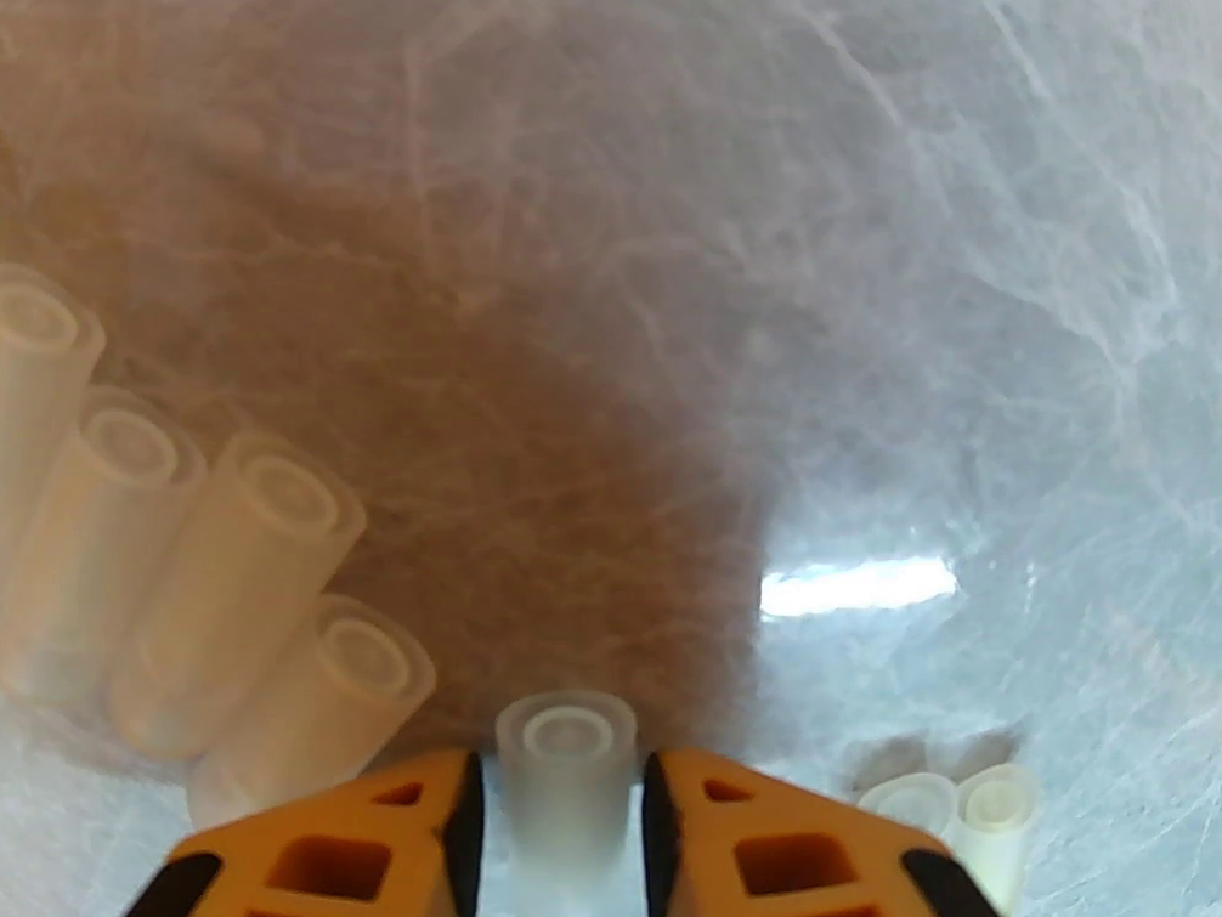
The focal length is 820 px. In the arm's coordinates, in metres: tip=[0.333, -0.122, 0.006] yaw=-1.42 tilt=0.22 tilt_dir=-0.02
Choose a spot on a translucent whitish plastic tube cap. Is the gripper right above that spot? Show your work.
Translucent whitish plastic tube cap: pixel (566, 743)
Spot straight below the gripper: (500, 740)
Offset right in the image: about 0.007 m
Offset up in the image: about 0.005 m
Image right, in the arm's axes = (cos(yaw), sin(yaw)) = (cos(-1.42), sin(-1.42)) = (0.150, -0.989)
Image up, in the arm's axes = (-sin(yaw), cos(yaw)) = (0.989, 0.150)
Move = offset right * image right + offset up * image up = 0.007 * (0.150, -0.989) + 0.005 * (0.989, 0.150) = (0.006, -0.006) m
New position = tip + move = (0.333, -0.122) + (0.006, -0.006) = (0.339, -0.128) m
Length of the move = sqrt(0.006^2 + (-0.006)^2) = 0.008 m
Lined up (within 0.02 m)? 0.008 < 0.02, so yes
